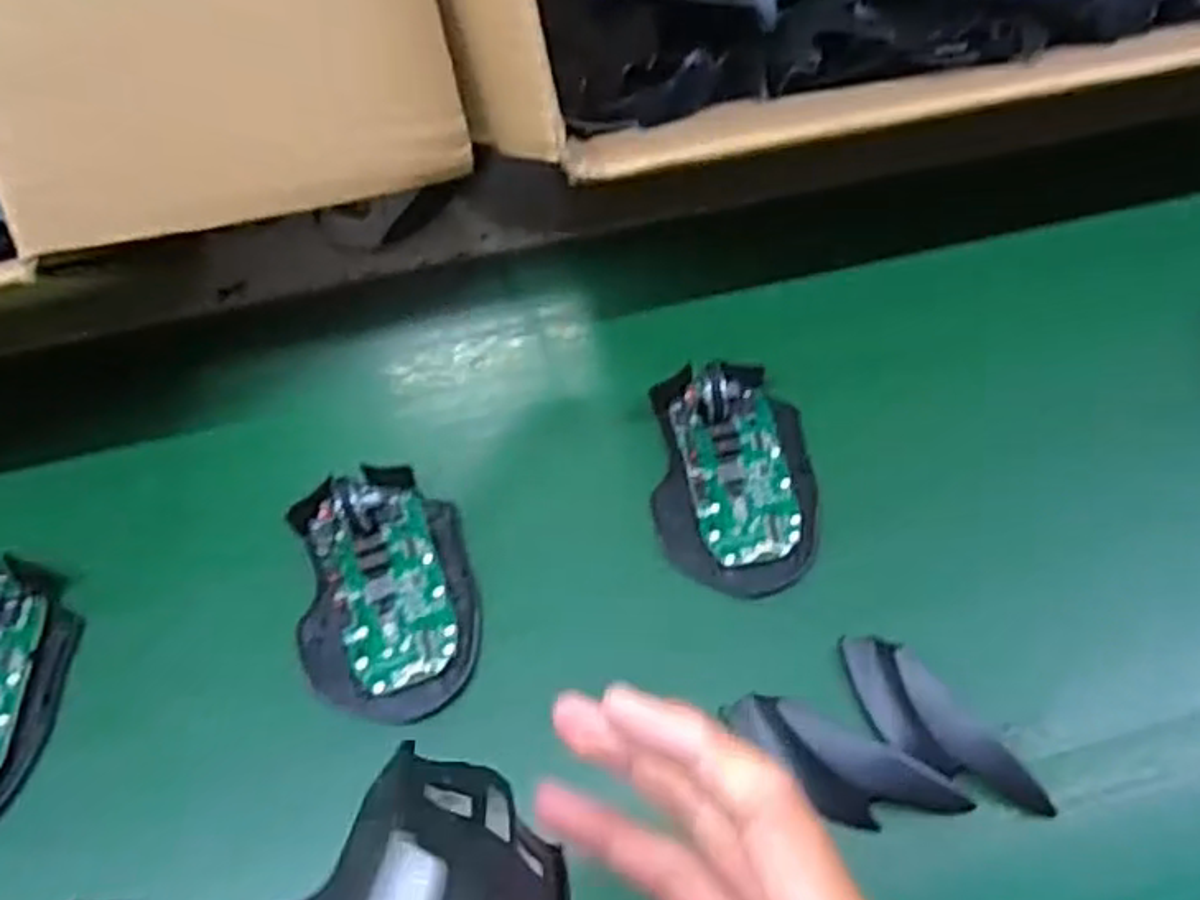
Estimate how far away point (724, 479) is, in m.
0.434
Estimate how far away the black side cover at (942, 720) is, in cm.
38.9
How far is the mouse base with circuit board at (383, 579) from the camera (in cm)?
41.6
